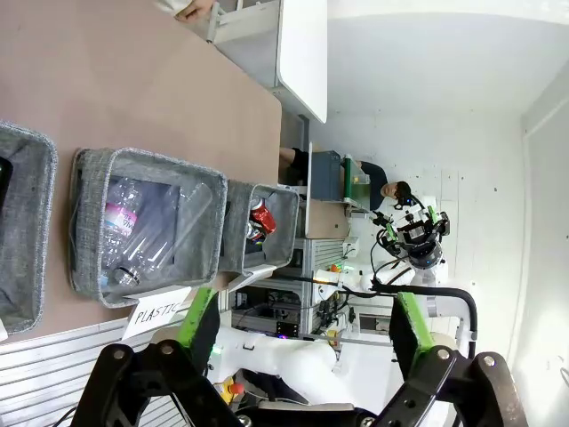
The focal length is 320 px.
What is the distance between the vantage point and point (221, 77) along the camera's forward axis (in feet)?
2.466

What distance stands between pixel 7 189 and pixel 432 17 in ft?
7.379

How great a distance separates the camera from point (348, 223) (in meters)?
2.916

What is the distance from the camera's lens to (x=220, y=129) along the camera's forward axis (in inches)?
30.37

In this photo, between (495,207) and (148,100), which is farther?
(495,207)

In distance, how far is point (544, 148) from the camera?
82.50 inches

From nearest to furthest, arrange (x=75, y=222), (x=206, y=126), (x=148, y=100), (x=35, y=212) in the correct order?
(x=35, y=212)
(x=75, y=222)
(x=148, y=100)
(x=206, y=126)

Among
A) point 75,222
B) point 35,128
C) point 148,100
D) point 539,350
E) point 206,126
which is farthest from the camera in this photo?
point 539,350

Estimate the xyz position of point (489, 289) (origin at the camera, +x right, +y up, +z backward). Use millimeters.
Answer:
(2007, -697, -2663)

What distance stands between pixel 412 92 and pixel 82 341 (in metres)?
3.087

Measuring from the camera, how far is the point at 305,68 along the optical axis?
1.307m

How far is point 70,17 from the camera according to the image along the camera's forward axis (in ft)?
1.162

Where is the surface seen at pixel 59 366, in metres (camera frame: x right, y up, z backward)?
(-0.445, -0.294, -0.477)

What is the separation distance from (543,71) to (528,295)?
1942mm

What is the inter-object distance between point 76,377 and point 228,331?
49.6 cm

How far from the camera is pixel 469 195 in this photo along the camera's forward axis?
9.271 ft

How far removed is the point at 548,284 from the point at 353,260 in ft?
6.047

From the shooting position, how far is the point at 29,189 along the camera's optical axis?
307 millimetres

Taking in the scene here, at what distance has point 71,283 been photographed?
16.26 inches

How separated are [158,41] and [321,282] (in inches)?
69.55

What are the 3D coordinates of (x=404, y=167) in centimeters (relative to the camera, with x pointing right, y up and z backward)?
(124.2, 52.5, -316.8)

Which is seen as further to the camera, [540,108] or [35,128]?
[540,108]
